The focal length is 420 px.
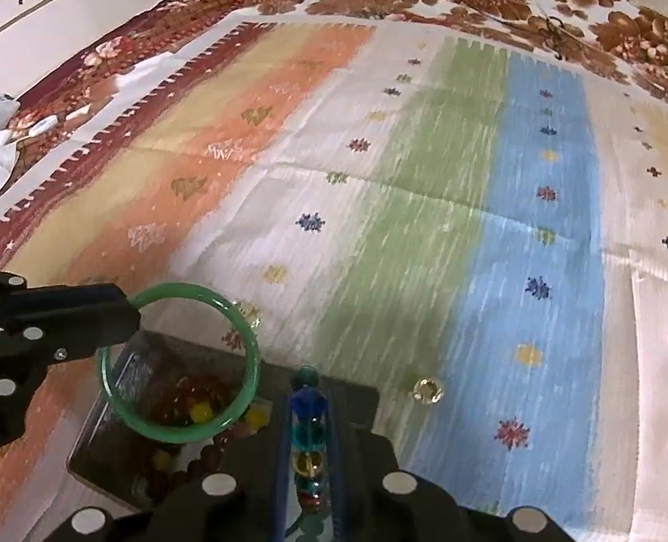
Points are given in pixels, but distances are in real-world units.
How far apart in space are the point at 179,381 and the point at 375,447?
18.5cm

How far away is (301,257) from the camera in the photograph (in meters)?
0.330

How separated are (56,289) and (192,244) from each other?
0.200m

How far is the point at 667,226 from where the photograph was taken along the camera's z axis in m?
0.334

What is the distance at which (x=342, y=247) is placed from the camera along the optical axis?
1.097 ft

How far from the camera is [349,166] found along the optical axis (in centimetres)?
39.8

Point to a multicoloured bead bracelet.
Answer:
(308, 449)

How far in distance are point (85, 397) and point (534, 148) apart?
0.479 metres

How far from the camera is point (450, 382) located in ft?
0.849

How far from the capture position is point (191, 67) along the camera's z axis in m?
0.592

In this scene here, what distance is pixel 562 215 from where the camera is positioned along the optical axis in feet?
1.132

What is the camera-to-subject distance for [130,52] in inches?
26.17

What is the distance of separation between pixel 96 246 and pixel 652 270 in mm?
511

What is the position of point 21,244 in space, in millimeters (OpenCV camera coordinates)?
(-327, -35, 354)

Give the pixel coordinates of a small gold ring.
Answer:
(426, 389)

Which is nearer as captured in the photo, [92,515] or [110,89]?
[92,515]

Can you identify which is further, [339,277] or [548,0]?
[548,0]

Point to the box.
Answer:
(353, 391)

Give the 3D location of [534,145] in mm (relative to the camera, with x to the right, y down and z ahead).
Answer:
(220, -141, 412)

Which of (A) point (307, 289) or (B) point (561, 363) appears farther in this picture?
(A) point (307, 289)
